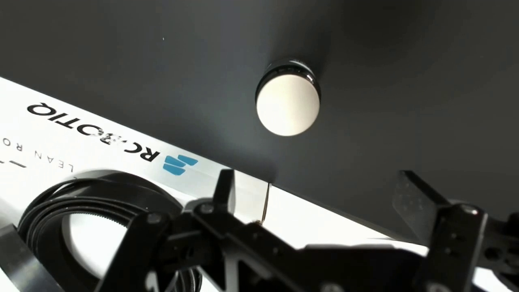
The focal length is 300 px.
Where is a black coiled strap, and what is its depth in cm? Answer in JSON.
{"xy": [106, 211], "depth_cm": 28.3}
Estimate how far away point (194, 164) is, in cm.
39.0
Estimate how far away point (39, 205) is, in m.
0.294
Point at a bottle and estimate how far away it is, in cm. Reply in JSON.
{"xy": [288, 105], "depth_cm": 25.6}
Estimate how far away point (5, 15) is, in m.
0.359
